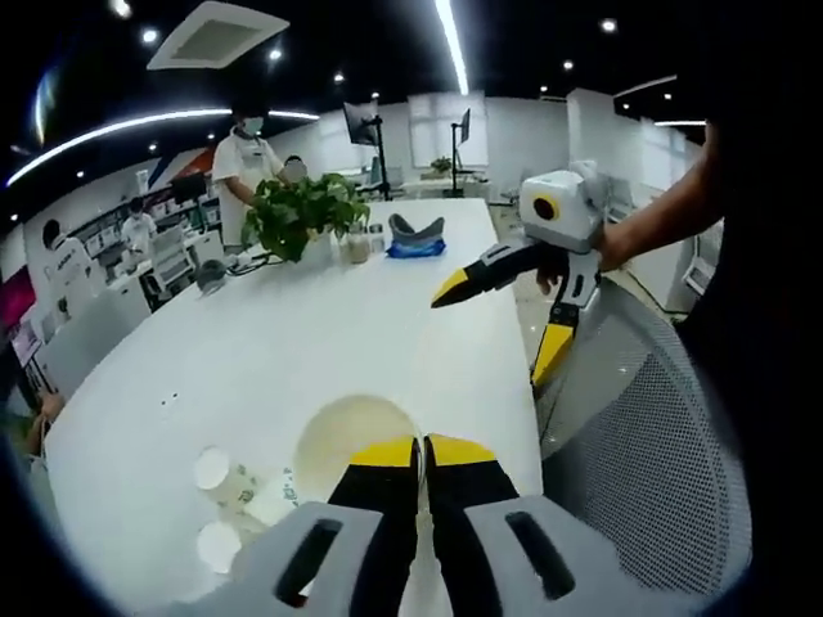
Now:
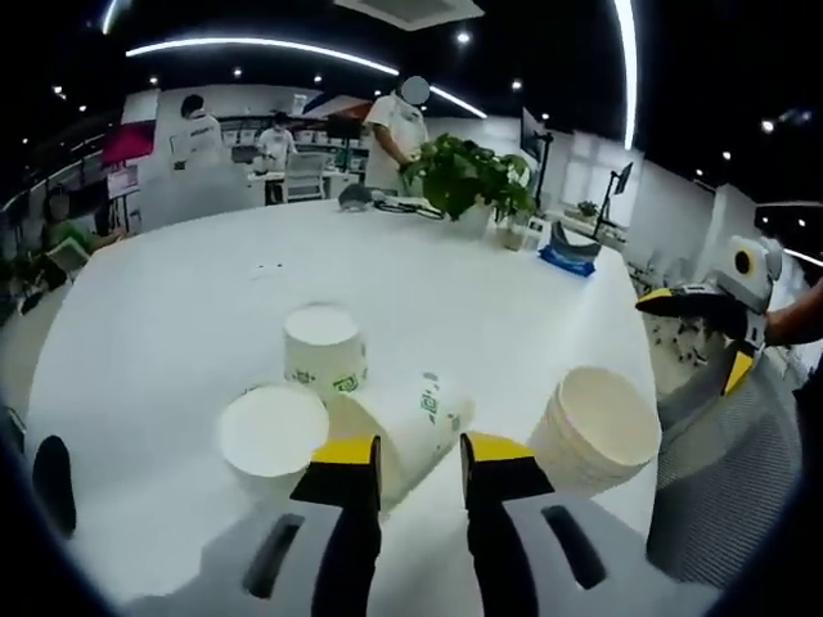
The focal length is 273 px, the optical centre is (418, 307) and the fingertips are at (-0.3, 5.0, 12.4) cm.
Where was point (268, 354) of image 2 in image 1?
[193, 496]
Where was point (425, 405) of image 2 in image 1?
[287, 495]
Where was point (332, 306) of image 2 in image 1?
[216, 447]
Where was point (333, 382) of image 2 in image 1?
[238, 498]
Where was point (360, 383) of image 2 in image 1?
[254, 489]
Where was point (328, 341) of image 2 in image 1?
[216, 483]
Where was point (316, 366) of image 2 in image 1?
[224, 494]
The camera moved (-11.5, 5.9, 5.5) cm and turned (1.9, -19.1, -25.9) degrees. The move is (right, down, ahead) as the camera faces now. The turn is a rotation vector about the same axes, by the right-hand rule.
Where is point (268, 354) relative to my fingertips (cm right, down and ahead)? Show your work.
Match in image 1: (193, 496)
Lens distortion: too large to triangulate
Estimated depth ~ 24.6 cm
Right of the camera ~ -15.4 cm
Down from the camera ~ 4.7 cm
Offset = (right, down, depth) - fingertips = (-15.4, 4.7, 24.6) - (-0.3, 5.0, 12.4) = (-15.1, -0.3, 12.2) cm
Between the fingers? no
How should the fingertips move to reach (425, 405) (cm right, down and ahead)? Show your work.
Match in image 1: (287, 495)
Lens distortion: too large to triangulate
Estimated depth ~ 15.3 cm
Right of the camera ~ 0.4 cm
Down from the camera ~ 5.7 cm
Offset = (right, down, depth) - fingertips = (0.4, 5.7, 15.3) - (-0.3, 5.0, 12.4) = (0.7, 0.7, 2.9) cm
Between the fingers? no
